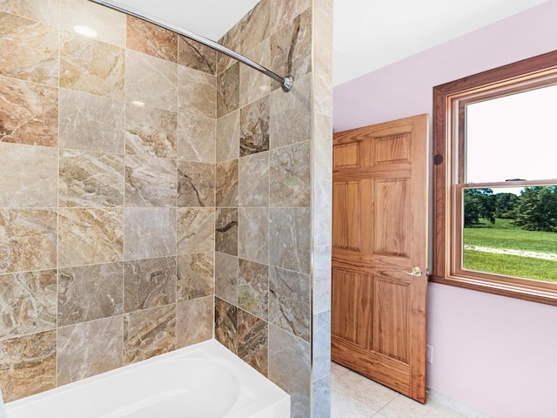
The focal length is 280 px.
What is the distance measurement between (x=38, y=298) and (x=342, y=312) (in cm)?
208

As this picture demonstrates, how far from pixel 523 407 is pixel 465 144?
5.55 feet

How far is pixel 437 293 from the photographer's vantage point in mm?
2057

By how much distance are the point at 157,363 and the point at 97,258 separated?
71 cm

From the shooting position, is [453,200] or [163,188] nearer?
[163,188]

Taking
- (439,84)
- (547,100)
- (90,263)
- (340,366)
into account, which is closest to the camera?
(90,263)

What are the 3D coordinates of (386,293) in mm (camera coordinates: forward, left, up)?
(2186, -837, -655)

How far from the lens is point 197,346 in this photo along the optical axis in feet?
6.03

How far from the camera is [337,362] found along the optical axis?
2.51 meters

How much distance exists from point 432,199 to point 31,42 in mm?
2519

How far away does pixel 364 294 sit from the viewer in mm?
2312

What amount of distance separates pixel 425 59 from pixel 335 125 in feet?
2.89

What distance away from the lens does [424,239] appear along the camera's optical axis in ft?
6.51

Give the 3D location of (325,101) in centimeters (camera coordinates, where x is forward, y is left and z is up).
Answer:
(130, -21, 49)

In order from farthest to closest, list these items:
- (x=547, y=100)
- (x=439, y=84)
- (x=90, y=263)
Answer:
(x=439, y=84)
(x=547, y=100)
(x=90, y=263)

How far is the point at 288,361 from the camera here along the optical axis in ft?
4.47

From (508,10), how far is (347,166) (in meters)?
1.35

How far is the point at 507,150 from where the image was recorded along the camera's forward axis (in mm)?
1885

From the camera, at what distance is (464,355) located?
6.26 feet

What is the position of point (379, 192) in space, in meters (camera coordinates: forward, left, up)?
(2.23, -0.79, 0.13)

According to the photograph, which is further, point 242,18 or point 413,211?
point 413,211

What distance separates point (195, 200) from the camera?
71.9 inches

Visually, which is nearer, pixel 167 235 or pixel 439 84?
pixel 167 235
